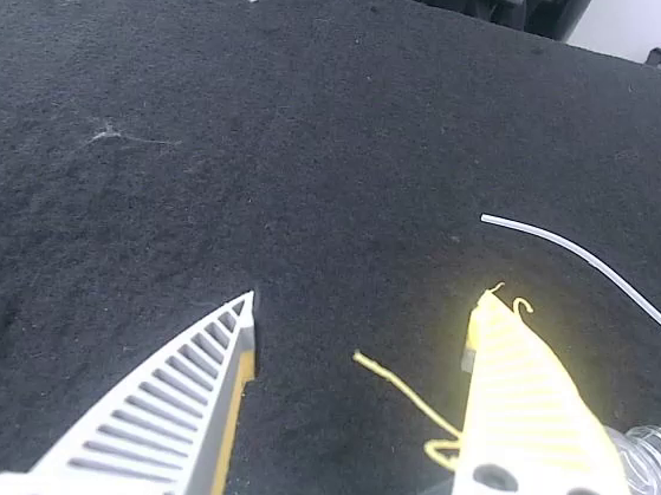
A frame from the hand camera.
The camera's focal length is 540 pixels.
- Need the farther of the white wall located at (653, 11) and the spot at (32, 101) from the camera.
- The white wall located at (653, 11).
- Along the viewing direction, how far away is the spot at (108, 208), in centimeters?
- 23.9 cm.
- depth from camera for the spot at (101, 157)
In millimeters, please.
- 258 mm.
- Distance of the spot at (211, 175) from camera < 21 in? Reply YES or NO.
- YES.
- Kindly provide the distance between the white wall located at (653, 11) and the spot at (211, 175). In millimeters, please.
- 1653 mm.
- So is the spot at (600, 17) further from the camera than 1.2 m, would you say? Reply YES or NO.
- YES.
